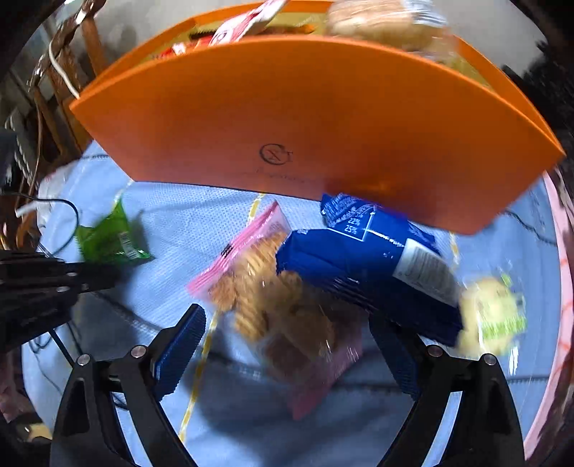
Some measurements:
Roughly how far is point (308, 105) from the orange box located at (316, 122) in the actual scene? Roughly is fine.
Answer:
0.01 m
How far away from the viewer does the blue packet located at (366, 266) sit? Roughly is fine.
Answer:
0.08 m
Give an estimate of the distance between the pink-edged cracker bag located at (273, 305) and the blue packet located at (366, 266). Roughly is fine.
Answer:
0.05 m
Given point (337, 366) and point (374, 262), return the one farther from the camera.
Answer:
point (337, 366)
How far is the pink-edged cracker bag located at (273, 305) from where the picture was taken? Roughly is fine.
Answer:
0.11 m
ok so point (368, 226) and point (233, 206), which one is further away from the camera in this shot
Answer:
point (233, 206)
